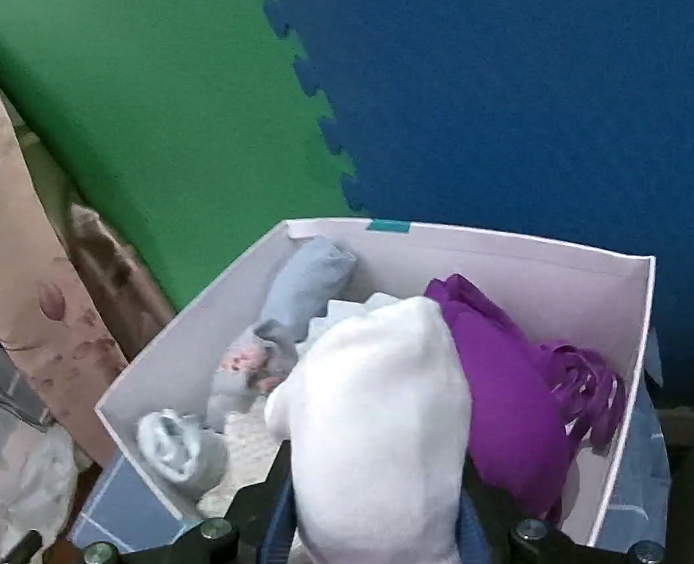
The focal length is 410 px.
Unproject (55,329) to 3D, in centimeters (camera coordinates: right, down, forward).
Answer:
(-57.4, 6.9, 64.8)

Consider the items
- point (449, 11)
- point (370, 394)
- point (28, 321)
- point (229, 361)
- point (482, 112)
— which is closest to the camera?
point (370, 394)

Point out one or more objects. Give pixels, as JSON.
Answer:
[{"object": "open white XINCCI box", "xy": [625, 388]}]

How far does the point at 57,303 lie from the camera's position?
2.111 feet

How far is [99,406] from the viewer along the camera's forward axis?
236 mm

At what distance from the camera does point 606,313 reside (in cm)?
21.8

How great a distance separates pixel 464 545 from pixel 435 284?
17.2cm

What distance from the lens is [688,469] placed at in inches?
11.05

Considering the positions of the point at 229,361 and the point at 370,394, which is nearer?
the point at 370,394

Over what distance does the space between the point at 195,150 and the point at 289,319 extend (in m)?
0.37

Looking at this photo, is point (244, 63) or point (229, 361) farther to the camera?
point (244, 63)

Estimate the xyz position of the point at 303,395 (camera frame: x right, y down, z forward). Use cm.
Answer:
(-1.2, 2.9, 10.3)

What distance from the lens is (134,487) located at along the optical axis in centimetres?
31.2

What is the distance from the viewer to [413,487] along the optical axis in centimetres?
8.5

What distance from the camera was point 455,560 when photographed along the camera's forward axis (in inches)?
3.31

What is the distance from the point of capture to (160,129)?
1.763 ft

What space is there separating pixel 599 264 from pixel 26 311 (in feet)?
2.85

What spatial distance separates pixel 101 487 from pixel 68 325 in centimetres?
46.5
